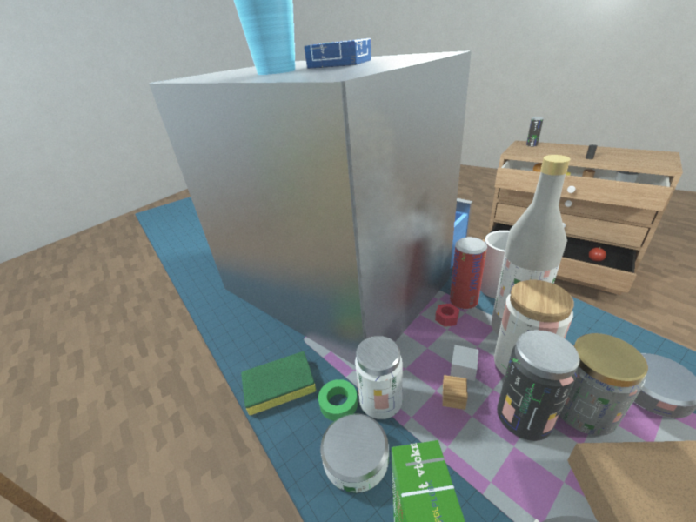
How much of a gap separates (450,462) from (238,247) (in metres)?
0.475

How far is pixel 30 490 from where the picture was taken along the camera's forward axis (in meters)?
1.089

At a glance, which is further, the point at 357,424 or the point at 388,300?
the point at 388,300

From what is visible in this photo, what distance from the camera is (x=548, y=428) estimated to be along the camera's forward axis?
418 millimetres

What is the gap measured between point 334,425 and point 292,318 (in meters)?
0.229

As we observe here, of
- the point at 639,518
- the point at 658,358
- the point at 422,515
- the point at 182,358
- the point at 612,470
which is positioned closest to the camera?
the point at 422,515

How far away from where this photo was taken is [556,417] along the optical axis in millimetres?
409

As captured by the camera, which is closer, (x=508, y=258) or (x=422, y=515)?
(x=422, y=515)

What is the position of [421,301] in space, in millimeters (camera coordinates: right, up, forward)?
(139, -77, 640)

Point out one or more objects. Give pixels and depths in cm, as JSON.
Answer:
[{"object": "jar", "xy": [604, 384], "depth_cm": 38.8}, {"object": "can", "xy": [467, 272], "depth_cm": 59.8}, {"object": "nut", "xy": [447, 311], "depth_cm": 63.8}]

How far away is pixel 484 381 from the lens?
516mm

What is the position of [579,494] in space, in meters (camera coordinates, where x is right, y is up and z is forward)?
(0.264, -0.266, 0.384)

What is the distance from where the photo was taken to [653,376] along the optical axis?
18.10 inches

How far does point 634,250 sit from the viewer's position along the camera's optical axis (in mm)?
1519

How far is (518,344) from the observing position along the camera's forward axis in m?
0.397

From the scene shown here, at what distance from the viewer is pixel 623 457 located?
14.76 inches

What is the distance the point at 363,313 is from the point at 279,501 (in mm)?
850

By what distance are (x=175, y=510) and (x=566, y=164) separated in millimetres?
1304
